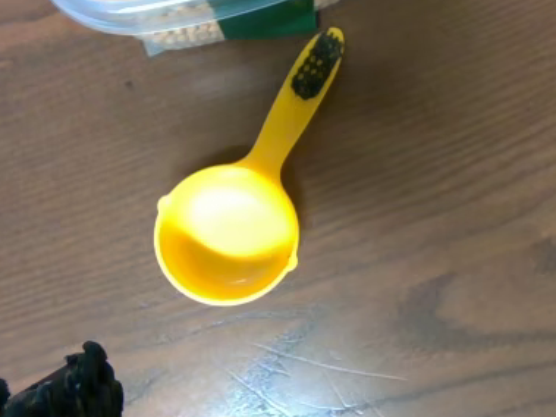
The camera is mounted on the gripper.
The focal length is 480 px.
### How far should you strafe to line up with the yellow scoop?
5.4 centimeters left.

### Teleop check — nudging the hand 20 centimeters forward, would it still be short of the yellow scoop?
No.

